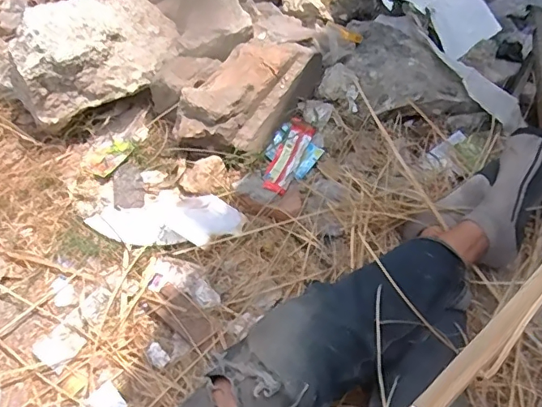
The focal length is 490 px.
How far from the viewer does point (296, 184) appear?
1001mm

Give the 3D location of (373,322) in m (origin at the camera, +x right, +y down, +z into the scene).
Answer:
(0.129, 0.149, 0.619)

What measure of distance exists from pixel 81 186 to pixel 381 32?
0.791 meters

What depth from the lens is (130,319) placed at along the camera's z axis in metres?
0.859

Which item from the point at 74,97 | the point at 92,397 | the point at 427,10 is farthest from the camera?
the point at 427,10

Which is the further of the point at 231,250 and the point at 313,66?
the point at 313,66

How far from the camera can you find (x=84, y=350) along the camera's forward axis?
2.716 ft

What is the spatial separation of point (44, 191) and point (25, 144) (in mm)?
133

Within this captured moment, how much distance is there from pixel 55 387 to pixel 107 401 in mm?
92

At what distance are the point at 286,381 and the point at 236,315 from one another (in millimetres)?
363

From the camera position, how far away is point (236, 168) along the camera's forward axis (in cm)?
101.1

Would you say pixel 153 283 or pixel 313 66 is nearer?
pixel 153 283

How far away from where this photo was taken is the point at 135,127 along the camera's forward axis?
3.566 feet

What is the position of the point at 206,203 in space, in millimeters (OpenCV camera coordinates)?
(-123, 1, 938)

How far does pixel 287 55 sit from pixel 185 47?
0.250 m

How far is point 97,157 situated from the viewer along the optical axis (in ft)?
3.505

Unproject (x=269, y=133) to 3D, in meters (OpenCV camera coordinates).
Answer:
(-0.003, -0.147, 1.033)

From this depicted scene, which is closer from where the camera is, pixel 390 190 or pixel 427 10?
pixel 390 190

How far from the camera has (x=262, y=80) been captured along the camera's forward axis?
3.280 ft

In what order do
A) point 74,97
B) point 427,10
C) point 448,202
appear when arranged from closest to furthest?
1. point 448,202
2. point 74,97
3. point 427,10

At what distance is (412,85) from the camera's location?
1121 millimetres

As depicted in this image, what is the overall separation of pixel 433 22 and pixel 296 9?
1.140 ft

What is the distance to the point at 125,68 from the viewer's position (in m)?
1.029
